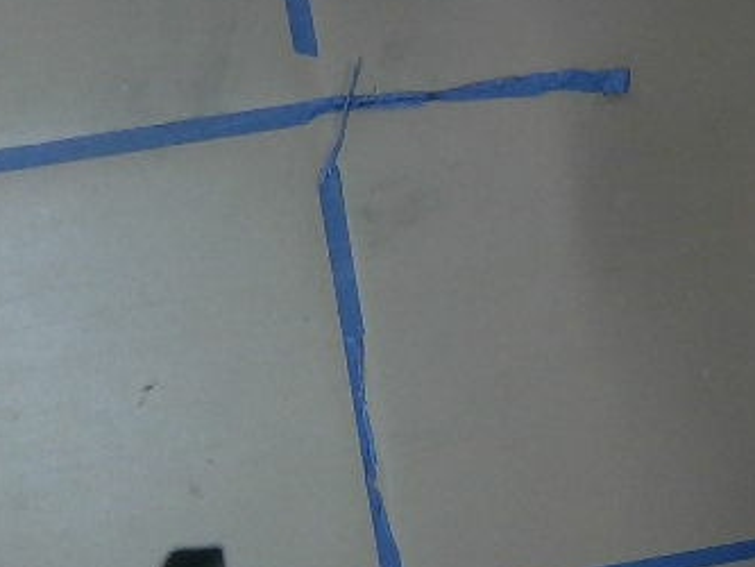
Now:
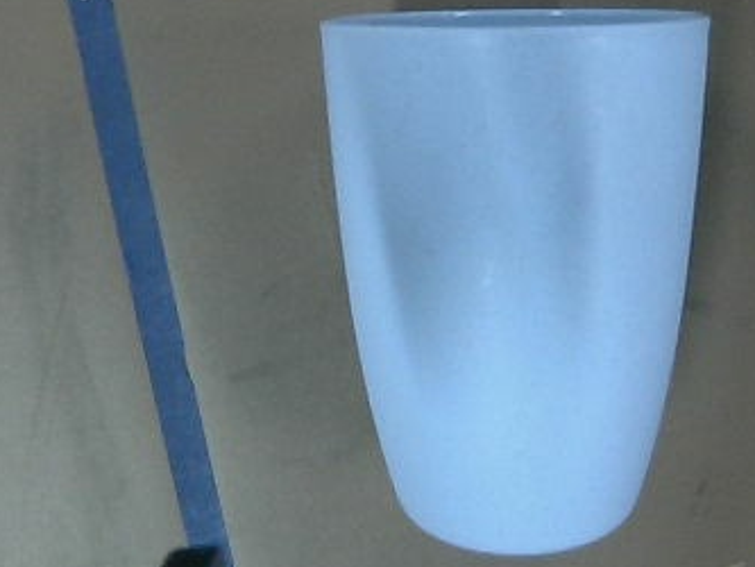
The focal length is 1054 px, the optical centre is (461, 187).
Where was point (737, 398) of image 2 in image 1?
out of view
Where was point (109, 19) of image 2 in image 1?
out of view
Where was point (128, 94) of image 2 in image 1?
out of view
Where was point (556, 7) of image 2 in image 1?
out of view
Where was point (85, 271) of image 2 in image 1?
out of view
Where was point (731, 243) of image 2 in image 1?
out of view
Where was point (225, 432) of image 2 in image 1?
out of view
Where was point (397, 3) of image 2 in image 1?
out of view
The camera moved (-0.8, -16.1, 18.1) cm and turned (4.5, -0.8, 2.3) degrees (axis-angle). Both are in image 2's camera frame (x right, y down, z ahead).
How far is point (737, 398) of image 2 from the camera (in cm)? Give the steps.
Same point in image 1: out of view, so can't triangulate
Estimated depth ≈ 26.7 cm
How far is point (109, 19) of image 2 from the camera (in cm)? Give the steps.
Same point in image 1: out of view, so can't triangulate
Estimated depth ≈ 24.6 cm
